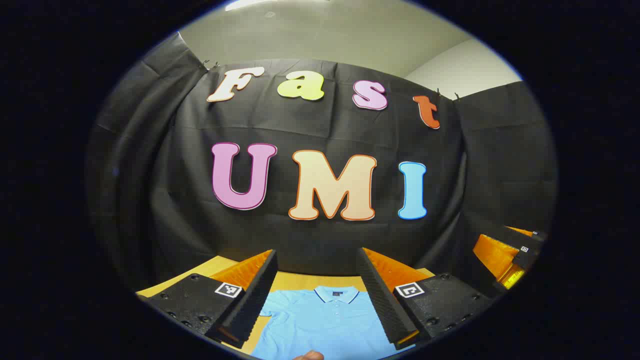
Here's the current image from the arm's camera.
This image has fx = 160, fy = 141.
The spot at (256, 283) is at a depth of 77mm.
The spot at (336, 221) lies at roughly 593mm from the camera.
The range from the camera to the spot at (303, 169) is 607mm.
